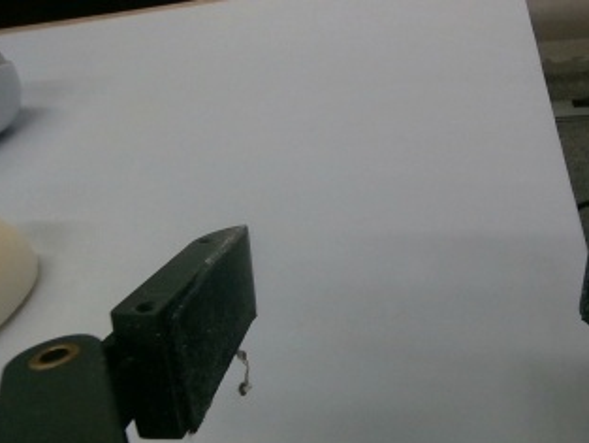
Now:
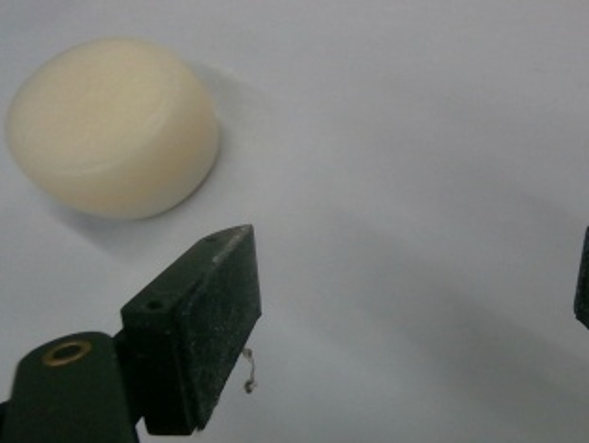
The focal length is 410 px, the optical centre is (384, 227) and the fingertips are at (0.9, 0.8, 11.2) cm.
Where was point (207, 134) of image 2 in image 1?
[28, 268]
